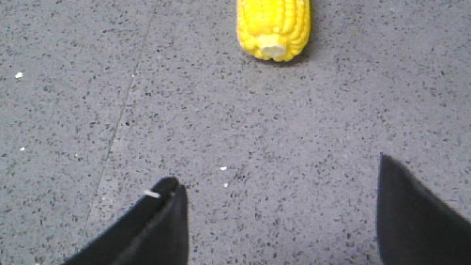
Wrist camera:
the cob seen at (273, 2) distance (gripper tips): 20.6cm
